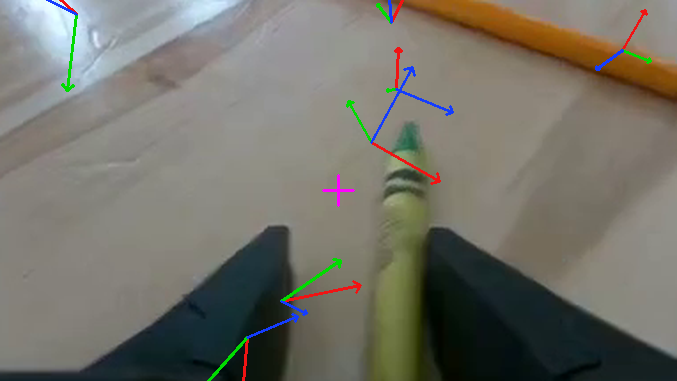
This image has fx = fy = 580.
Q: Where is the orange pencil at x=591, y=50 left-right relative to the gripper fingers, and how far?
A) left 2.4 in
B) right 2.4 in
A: B) right 2.4 in
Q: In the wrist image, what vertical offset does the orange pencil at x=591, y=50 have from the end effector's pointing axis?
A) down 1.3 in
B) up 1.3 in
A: B) up 1.3 in
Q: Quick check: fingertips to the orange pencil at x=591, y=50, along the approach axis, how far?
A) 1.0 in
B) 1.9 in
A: B) 1.9 in
